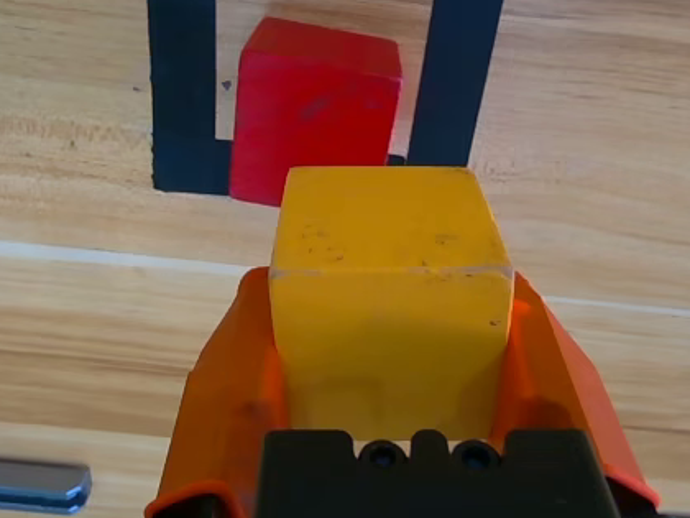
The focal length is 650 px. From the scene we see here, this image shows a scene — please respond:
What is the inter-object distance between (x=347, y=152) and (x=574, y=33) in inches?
3.15

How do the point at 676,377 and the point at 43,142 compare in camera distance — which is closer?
the point at 43,142

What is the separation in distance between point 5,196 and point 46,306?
0.151ft

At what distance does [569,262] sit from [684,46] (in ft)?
0.26

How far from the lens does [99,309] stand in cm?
24.4

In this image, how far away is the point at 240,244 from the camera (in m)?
0.23

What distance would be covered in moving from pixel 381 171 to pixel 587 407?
61mm

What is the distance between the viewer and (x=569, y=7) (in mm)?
182

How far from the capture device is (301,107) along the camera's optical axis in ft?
0.52

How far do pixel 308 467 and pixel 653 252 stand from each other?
186mm

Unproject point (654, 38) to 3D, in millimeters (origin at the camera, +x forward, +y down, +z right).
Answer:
(185, -65, 91)

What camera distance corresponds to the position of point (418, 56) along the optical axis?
19.1cm

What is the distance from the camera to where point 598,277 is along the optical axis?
230mm

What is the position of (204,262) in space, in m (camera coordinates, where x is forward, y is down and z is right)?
(0.231, 0.001, -0.050)

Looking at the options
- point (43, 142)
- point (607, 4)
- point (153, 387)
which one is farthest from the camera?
point (153, 387)

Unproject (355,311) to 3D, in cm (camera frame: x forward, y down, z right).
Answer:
(11.3, 0.9, 0.2)

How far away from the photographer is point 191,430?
3.94 inches

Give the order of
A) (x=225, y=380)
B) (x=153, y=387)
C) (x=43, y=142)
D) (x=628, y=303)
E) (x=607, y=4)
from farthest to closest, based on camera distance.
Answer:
(x=153, y=387)
(x=628, y=303)
(x=43, y=142)
(x=607, y=4)
(x=225, y=380)

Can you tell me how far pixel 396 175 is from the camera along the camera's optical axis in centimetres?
13.2

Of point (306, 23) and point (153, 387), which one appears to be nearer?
point (306, 23)

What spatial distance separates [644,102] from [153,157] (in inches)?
6.15

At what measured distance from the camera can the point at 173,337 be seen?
0.819ft
